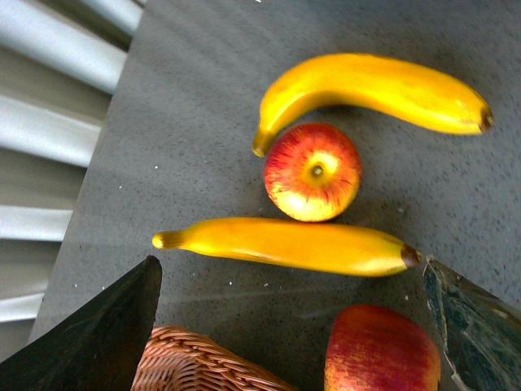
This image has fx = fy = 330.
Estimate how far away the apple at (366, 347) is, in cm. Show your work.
Real size ≈ 6.3 cm
Edge pixels: (327, 347), (435, 347)
Size in the image = 435 - 327 = 108 px
Distance = focal length · real size / size in the image = 330 · 6.3 / 108 = 19.2 cm
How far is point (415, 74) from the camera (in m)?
0.227
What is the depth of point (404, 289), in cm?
23.8
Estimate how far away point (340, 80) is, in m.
0.258
